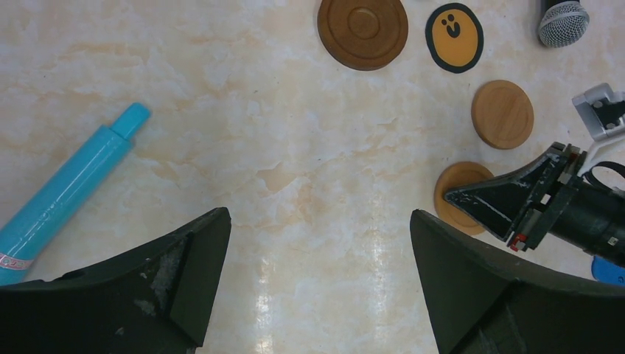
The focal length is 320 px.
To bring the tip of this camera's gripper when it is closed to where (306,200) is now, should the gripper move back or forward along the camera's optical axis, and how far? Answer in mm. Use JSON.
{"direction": "forward", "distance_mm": 204}

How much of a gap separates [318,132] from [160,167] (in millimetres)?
171

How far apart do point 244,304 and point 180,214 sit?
0.12m

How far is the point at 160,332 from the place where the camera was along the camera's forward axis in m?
0.09

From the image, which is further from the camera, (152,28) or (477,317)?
(152,28)

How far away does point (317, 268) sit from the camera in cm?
35.1

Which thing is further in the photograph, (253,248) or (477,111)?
(477,111)

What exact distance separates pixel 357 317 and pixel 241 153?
22.3cm

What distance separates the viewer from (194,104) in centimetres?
33.5

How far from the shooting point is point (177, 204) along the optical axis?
326 mm

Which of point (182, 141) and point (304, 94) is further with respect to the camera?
point (304, 94)

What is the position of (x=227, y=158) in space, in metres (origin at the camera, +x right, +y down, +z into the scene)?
(-0.096, -0.019, 0.339)

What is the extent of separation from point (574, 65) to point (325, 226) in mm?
420

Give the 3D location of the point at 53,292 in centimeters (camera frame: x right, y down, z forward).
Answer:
(-4.5, 1.9, 5.3)

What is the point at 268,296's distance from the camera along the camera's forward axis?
1.111 feet

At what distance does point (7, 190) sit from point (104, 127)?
4.36 inches

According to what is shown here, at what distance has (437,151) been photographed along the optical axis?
390 millimetres

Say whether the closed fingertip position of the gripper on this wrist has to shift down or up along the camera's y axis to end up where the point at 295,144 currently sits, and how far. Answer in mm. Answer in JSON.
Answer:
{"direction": "up", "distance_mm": 56}

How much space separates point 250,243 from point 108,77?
22.2cm

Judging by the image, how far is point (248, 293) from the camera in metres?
0.33

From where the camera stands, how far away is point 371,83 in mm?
378

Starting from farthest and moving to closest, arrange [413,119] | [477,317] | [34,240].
[413,119]
[34,240]
[477,317]

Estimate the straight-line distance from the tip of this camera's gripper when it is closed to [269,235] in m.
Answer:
0.20

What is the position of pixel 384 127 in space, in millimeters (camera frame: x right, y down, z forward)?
(79, -59, 378)

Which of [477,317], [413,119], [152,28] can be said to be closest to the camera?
[477,317]

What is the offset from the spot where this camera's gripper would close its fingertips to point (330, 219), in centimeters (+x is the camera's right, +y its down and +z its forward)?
(1.4, 2.8, 20.8)

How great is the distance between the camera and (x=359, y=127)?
0.37 metres
